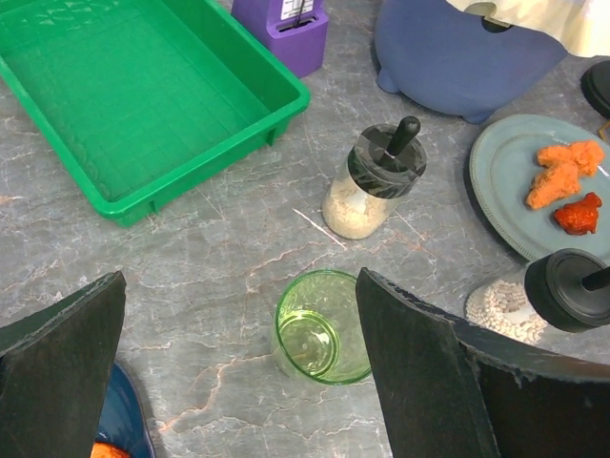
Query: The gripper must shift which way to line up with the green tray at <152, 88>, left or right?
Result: Left.
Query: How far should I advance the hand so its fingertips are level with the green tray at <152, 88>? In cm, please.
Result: 35.6 cm.
